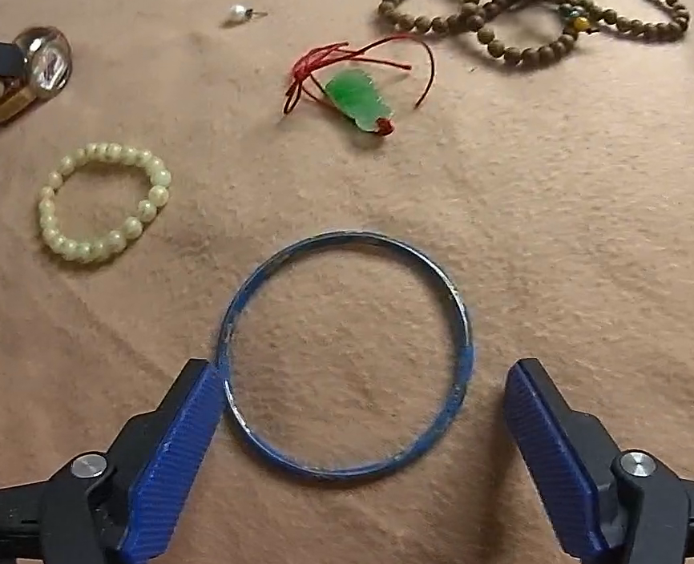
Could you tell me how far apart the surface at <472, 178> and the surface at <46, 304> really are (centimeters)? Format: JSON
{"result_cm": 15.4}
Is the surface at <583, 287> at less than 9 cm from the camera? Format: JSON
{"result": false}
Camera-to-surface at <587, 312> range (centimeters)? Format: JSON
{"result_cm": 12.4}
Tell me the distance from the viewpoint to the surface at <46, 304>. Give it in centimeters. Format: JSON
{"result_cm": 15.7}
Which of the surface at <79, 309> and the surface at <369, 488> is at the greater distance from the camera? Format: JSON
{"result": "surface at <79, 309>"}
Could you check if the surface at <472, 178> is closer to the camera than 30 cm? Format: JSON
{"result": true}
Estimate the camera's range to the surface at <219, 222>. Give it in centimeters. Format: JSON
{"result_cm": 15.5}
